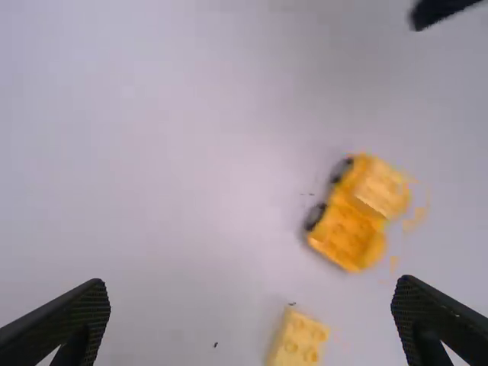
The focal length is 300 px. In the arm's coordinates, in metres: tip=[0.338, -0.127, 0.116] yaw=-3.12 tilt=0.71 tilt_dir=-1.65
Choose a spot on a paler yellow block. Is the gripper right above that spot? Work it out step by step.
Paler yellow block: at (300, 338)
Spot straight below the gripper: (236, 275)
Offset right in the picture ≈ 0.047 m
Offset up in the picture ≈ -0.045 m
Picture right, in the arm's axes = (cos(yaw), sin(yaw)) = (cos(-3.12), sin(-3.12)) = (-1.000, -0.022)
Picture up, in the arm's axes = (-sin(yaw), cos(yaw)) = (0.022, -1.000)
Move = offset right · picture right + offset up · picture up = 0.047 · (-1.000, -0.022) + (-0.045) · (0.022, -1.000) = (-0.048, 0.044) m
New position = tip + move = (0.338, -0.127) + (-0.048, 0.044) = (0.290, -0.083) m
Length of the move = √((-0.048)² + 0.044²) = 0.065 m
Lined up (within 0.02 m)? 0.065 ≥ 0.02, so no
